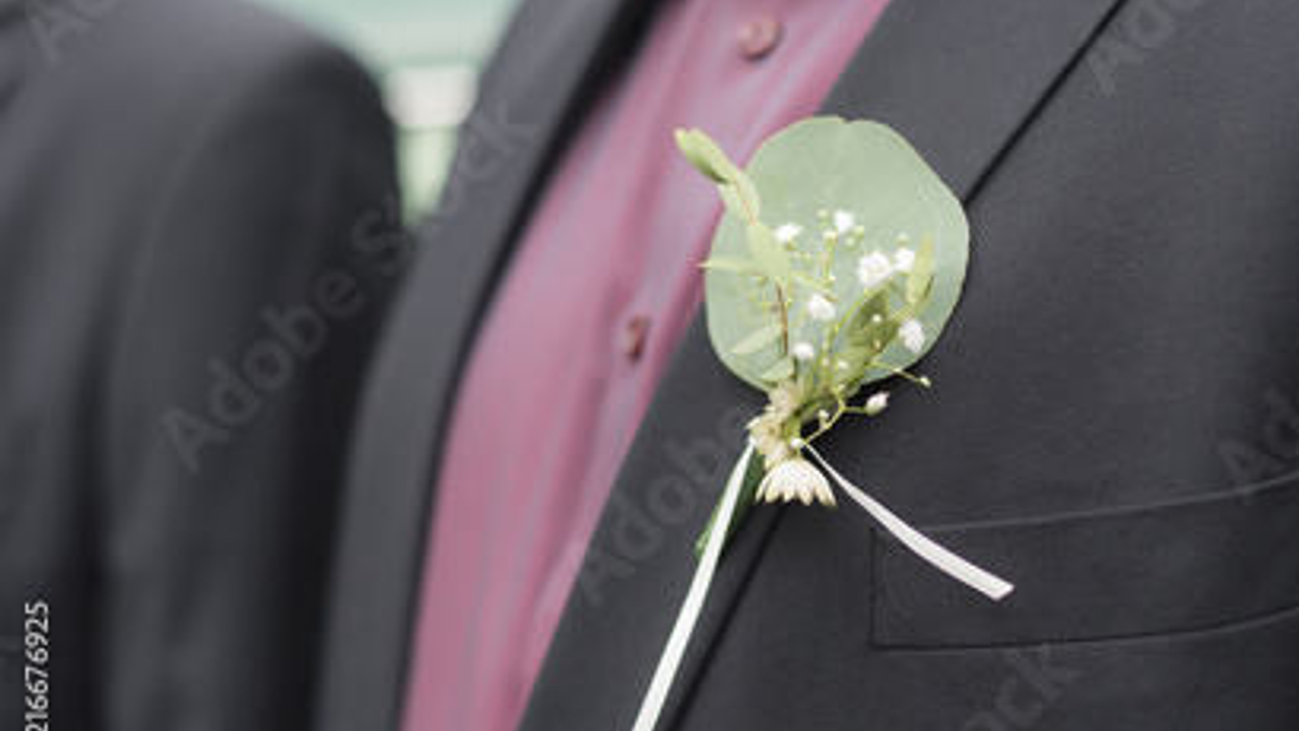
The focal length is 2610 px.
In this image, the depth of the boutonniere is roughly 54.7 centimetres.
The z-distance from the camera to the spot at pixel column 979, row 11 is 55.5 centimetres.
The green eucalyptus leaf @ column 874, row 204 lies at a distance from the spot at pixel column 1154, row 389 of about 6.9 centimetres.
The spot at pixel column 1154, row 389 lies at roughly 53.6 centimetres from the camera.
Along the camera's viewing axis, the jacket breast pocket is 53.3 centimetres out.
